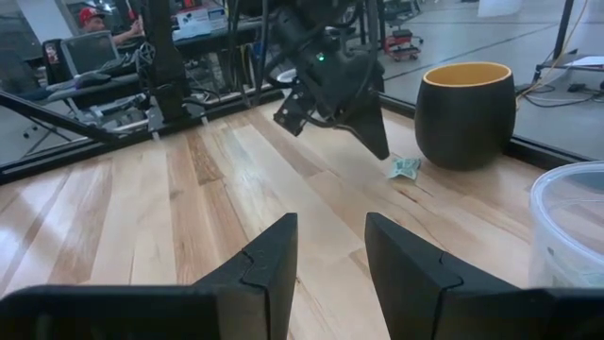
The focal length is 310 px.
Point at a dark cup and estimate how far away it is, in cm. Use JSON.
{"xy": [466, 99], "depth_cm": 30.6}
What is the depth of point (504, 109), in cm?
31.2
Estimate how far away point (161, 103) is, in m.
0.652
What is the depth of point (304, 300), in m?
0.252
